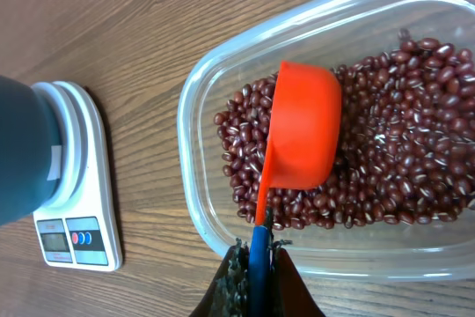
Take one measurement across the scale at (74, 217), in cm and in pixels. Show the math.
Actual span: about 21.3 cm
Edge pixels: (56, 82), (82, 268)
Span in the image = sqrt((82 - 56)^2 + (268 - 82)^2) = 188 px
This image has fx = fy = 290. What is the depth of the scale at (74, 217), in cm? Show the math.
Depth = focal length * actual span / span in the image = 290 * 21.3 / 188 = 32.9 cm
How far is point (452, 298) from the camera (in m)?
0.160
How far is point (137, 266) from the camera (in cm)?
30.1
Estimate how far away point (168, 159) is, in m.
0.273
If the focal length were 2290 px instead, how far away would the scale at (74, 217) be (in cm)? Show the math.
Depth = focal length * actual span / span in the image = 2290 * 21.3 / 188 = 259.5 cm
